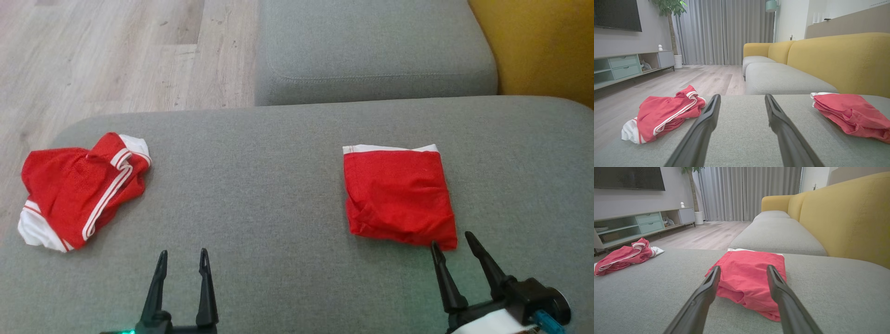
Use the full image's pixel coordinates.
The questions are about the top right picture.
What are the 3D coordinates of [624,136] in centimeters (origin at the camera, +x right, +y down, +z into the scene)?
(-29.5, 12.0, 26.7)

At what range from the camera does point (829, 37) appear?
910 millimetres

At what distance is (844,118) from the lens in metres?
0.233

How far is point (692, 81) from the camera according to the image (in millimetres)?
2020

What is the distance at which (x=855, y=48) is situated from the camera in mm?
645

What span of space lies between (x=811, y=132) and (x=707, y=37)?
3871 millimetres

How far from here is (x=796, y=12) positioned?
6.579 feet

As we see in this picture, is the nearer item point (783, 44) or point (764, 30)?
point (783, 44)

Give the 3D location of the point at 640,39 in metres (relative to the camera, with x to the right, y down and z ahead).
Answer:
(-2.015, -0.970, 2.150)

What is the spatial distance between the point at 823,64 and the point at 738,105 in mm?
885

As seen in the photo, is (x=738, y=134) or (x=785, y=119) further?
(x=738, y=134)

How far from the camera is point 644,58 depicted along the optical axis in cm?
220.8

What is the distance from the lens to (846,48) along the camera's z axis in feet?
2.303

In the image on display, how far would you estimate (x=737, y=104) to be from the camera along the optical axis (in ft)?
1.342

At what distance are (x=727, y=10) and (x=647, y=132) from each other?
3.873 meters

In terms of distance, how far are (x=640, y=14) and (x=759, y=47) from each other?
2590 millimetres

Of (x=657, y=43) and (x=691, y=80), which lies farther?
(x=657, y=43)

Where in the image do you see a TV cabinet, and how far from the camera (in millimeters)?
(628,65), 1614 millimeters
